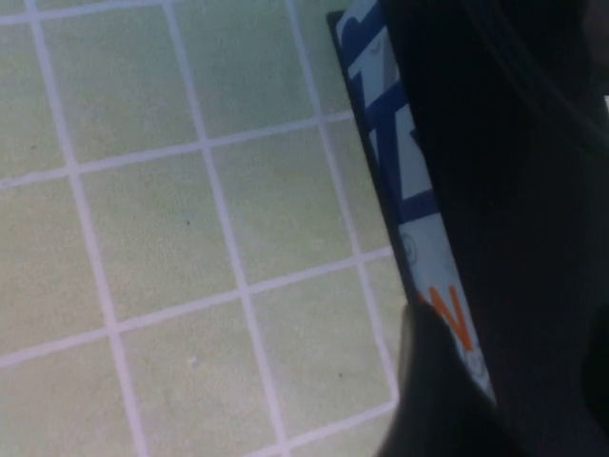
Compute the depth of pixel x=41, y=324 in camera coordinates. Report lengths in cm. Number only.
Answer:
16.2
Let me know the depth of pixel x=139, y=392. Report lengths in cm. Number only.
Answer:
16.6
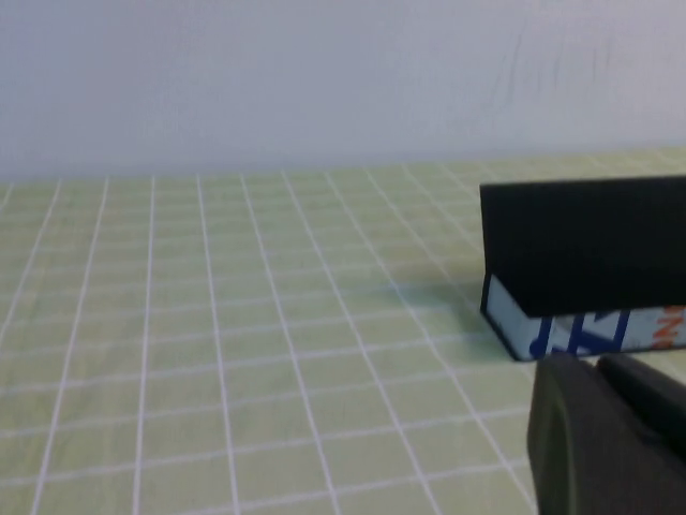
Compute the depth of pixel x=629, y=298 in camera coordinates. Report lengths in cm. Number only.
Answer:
47.3
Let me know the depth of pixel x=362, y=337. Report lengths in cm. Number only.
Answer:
44.3
